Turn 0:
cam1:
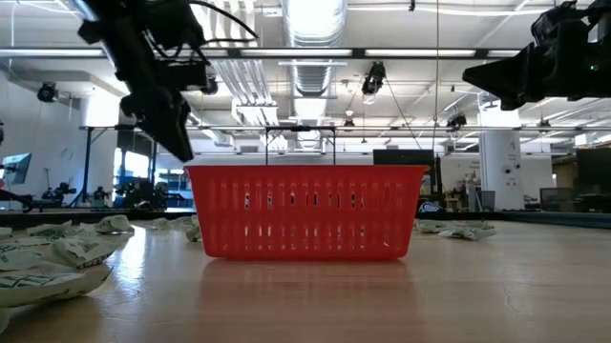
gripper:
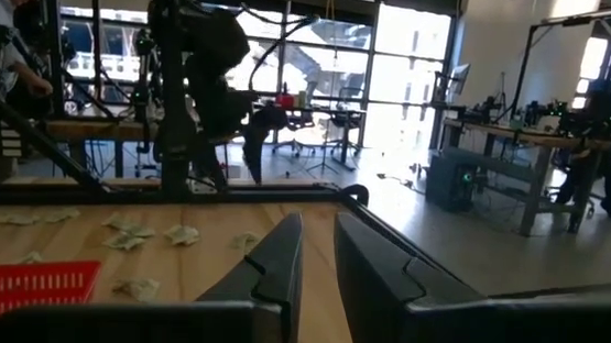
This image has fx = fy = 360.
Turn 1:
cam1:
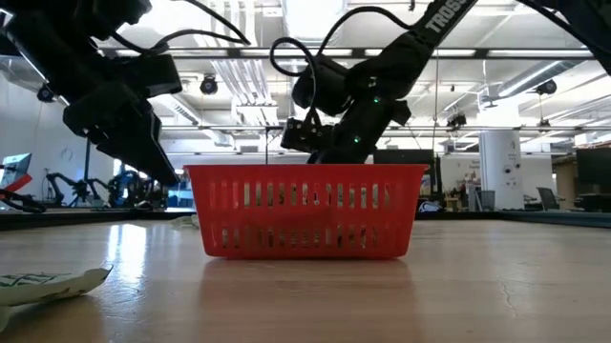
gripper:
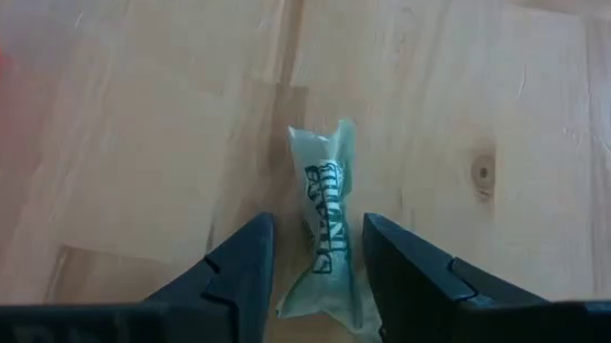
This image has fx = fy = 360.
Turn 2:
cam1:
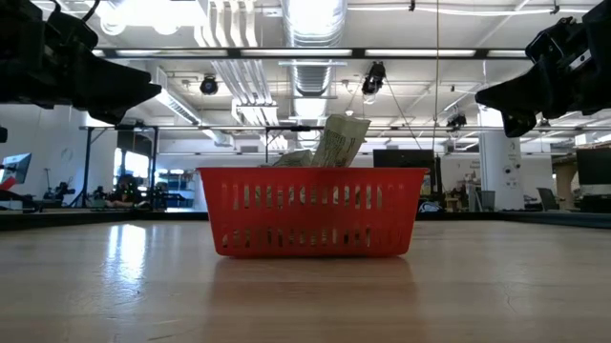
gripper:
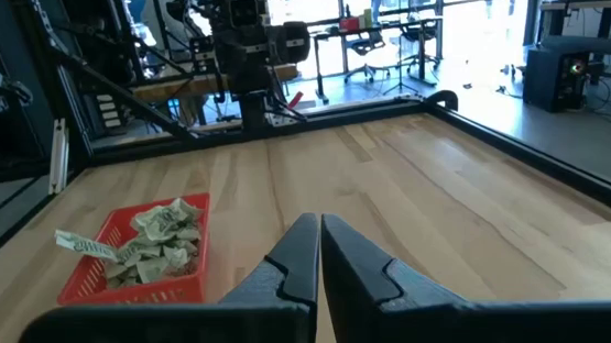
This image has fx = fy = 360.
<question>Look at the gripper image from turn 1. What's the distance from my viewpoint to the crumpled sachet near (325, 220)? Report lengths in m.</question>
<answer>0.09</answer>
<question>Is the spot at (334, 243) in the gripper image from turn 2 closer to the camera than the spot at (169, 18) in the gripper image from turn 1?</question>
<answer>Yes.</answer>
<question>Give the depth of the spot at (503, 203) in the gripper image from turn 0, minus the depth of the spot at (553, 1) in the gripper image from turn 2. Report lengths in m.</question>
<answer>0.60</answer>
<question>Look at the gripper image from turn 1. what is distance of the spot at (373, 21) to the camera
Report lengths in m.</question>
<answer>0.12</answer>
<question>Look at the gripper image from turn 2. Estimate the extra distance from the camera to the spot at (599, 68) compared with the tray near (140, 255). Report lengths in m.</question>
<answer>2.69</answer>
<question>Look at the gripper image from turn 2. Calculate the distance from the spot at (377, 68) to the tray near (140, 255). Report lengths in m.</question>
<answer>4.31</answer>
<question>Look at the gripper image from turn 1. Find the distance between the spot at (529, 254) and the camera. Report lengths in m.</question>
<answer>0.11</answer>
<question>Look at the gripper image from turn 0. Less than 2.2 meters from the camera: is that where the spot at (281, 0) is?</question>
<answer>No.</answer>
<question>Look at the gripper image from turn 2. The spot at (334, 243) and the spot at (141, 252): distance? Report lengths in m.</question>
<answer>0.31</answer>
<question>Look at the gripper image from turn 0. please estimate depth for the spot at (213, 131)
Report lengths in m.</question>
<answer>0.51</answer>
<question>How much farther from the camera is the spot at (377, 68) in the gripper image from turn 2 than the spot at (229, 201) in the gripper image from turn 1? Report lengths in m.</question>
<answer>4.21</answer>
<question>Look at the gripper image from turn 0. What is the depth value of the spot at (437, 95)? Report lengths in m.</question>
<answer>4.12</answer>
